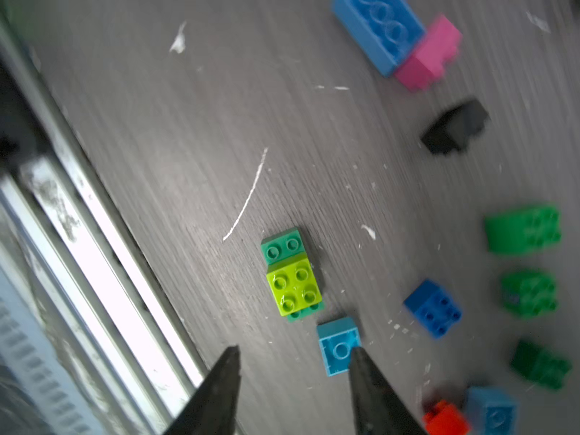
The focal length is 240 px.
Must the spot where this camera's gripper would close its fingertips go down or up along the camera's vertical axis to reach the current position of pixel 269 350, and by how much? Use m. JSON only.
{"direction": "down", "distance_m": 0.059}

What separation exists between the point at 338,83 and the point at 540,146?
0.609 ft

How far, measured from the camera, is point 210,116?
0.195m

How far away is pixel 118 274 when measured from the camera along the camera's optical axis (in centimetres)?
20.7

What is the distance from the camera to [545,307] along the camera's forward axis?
197 mm

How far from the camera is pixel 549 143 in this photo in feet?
0.671

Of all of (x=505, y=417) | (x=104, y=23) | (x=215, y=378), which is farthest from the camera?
(x=505, y=417)

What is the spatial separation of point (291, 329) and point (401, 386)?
118 millimetres

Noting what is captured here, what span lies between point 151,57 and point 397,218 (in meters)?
0.229

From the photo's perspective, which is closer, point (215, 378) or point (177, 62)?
point (215, 378)

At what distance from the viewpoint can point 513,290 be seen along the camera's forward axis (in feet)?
0.673

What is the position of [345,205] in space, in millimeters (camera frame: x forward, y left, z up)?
(205, -47, 9)

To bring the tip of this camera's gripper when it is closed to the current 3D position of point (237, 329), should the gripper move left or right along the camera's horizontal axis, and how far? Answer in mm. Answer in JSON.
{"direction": "left", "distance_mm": 50}

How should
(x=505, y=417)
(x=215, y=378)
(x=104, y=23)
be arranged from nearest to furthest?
(x=215, y=378) < (x=104, y=23) < (x=505, y=417)

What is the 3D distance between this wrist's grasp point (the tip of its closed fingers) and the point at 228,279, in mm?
128

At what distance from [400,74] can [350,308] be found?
0.607 feet

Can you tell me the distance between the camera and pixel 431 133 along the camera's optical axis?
188mm

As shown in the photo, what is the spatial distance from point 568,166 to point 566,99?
5.4 centimetres

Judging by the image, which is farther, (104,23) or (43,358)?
(43,358)

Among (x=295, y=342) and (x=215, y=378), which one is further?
(x=295, y=342)

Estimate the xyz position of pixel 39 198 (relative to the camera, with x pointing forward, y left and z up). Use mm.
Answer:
(197, 195, 13)

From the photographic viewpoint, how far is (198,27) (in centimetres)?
18.8

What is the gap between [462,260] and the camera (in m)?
0.213

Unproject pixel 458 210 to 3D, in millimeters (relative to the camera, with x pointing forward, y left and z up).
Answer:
(208, -148, 6)

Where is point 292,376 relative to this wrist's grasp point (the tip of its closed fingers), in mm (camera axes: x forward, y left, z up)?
(125, 2, -83)

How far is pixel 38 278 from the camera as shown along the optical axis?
20.3cm

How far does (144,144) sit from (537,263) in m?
0.355
